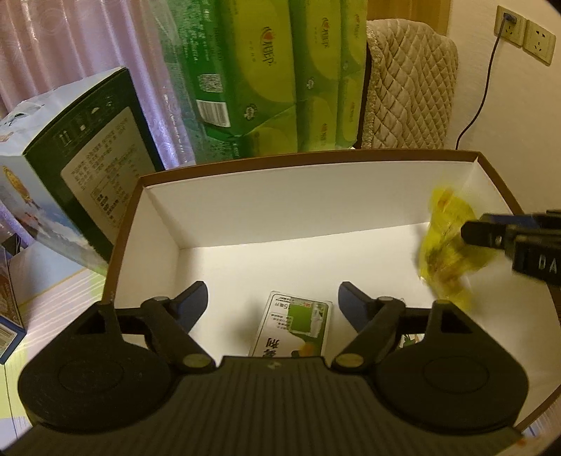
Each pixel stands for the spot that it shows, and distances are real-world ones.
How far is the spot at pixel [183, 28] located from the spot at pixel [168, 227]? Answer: About 18.9 centimeters.
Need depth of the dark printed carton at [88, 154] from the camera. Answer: About 16.3 centimeters.
